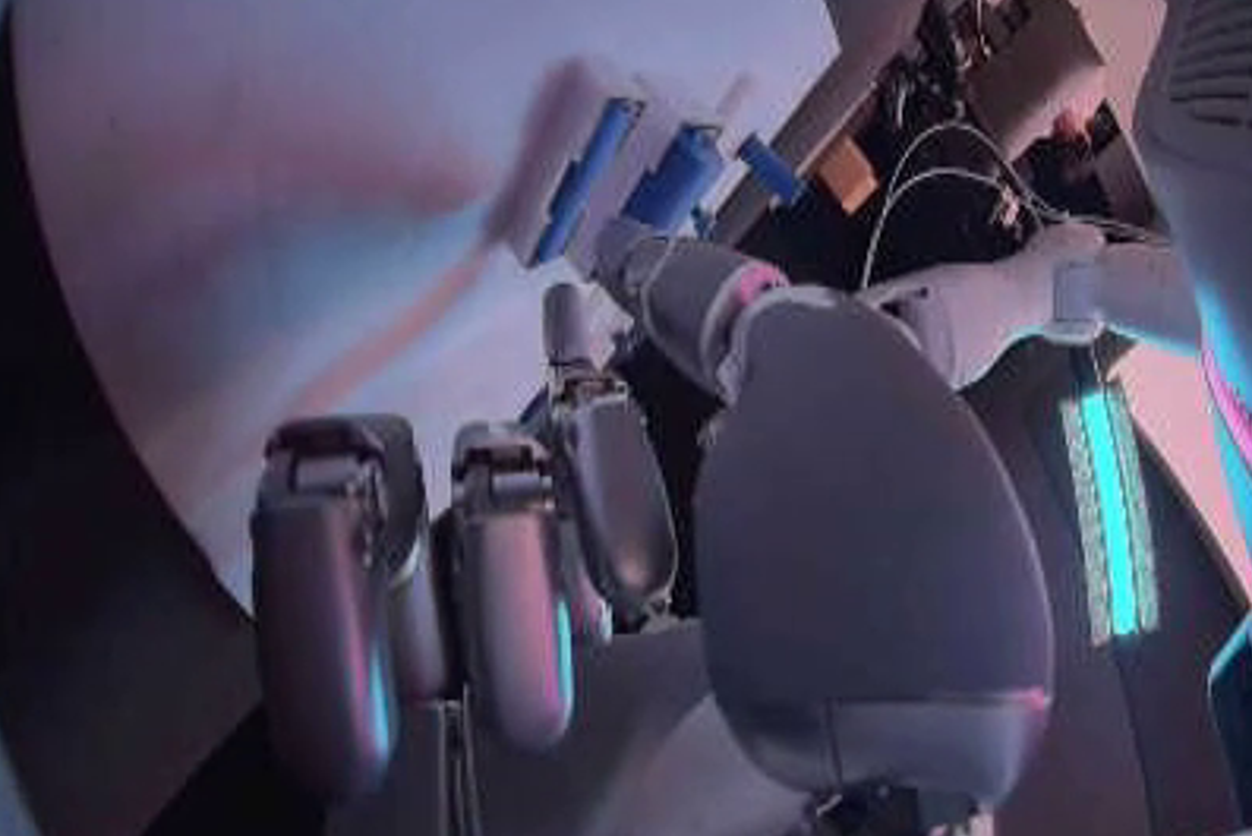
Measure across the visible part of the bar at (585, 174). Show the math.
Physical size ~ 4.9 cm
Endpoints: (538, 263), (627, 99)
Size in pixels = sqrt((627 - 538)**2 + (263 - 99)**2) = 187 px
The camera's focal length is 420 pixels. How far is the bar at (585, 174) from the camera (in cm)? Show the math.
Distance = focal length * physical size / size in pixels = 420 * 4.9 / 187 = 11.0 cm
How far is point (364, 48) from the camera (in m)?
0.05
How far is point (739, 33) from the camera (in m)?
0.15
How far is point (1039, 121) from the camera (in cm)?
103.8
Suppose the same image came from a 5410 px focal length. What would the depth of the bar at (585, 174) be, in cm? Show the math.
Distance = focal length * physical size / size in pixels = 5410 * 4.9 / 187 = 141.8 cm
